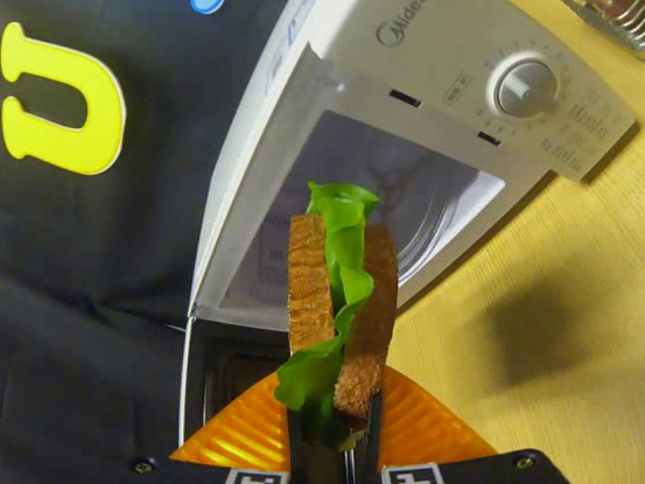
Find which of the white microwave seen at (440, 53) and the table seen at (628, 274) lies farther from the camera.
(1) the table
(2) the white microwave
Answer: (1)
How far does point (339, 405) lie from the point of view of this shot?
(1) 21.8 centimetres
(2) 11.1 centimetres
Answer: (2)
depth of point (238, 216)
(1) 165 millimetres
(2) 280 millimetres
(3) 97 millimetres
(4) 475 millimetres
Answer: (2)
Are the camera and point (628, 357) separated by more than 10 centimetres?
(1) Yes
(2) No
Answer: (1)
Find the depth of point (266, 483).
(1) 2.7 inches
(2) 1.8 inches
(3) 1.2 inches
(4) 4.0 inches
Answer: (1)
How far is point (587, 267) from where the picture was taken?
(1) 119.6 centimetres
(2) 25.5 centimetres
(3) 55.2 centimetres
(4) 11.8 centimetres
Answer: (2)
